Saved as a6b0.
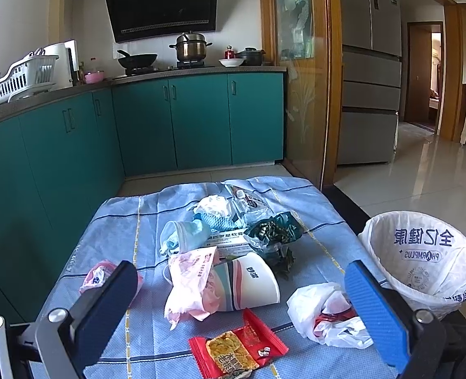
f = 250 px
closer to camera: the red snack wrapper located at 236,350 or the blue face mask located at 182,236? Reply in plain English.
The red snack wrapper is nearer the lens.
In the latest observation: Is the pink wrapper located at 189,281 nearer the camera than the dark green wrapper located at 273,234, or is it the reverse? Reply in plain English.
Going with the pink wrapper.
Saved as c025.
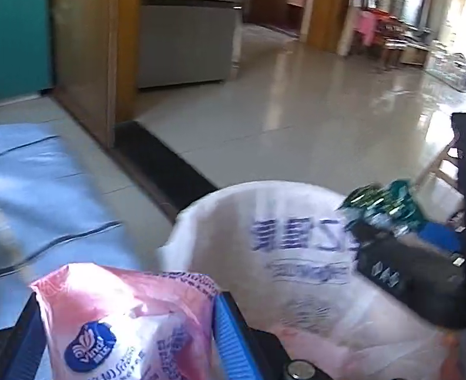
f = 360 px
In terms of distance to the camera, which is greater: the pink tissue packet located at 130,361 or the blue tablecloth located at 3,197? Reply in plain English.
The more distant is the blue tablecloth.
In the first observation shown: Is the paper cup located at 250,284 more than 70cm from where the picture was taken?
No.
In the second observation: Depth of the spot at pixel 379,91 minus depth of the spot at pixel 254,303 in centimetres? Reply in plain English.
260.5cm farther.
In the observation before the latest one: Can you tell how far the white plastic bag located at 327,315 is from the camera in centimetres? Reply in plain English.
I'd say 22.8cm.
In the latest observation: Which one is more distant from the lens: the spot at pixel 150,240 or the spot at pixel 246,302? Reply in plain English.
The spot at pixel 150,240, I'd say.
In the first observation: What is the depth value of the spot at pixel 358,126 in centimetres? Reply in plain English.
180.9cm from the camera.
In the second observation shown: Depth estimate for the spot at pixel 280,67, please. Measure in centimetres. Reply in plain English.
284.7cm or so.
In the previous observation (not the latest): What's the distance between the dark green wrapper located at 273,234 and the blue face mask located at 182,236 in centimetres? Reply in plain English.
Around 12.9cm, point to point.
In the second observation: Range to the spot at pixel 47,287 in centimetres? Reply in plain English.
9.5cm from the camera.
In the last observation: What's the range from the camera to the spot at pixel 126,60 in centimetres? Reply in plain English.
Estimated at 125.5cm.
